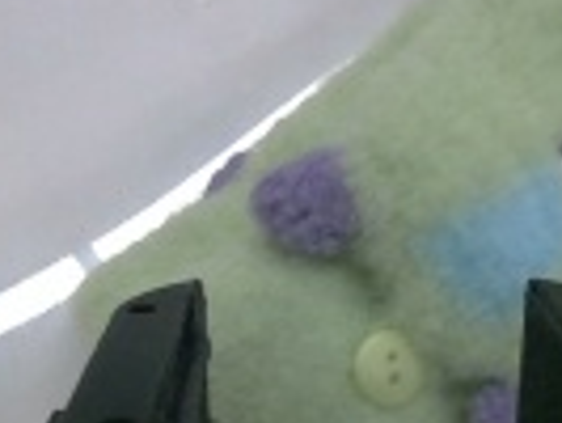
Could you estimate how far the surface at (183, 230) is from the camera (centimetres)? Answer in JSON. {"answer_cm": 14.1}
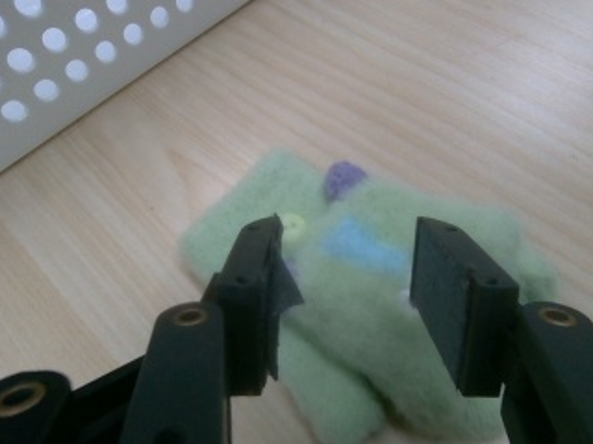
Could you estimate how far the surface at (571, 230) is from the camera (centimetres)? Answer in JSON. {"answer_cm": 14.7}
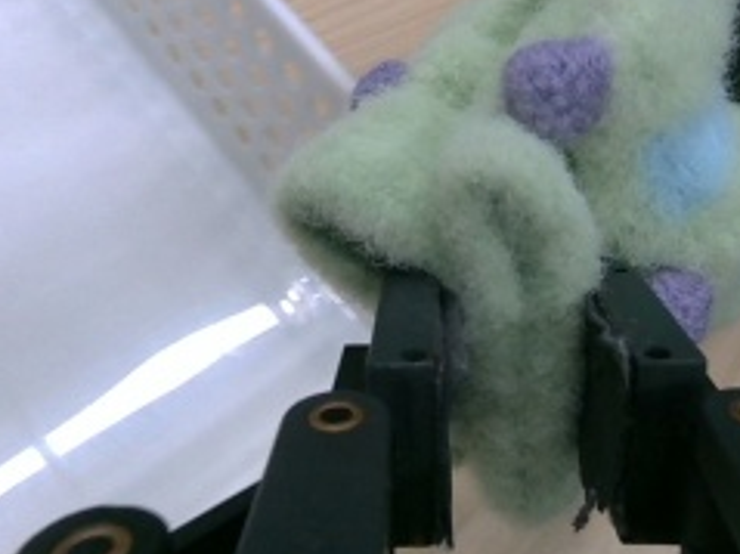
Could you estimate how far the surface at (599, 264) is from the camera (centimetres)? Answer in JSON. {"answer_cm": 9.0}
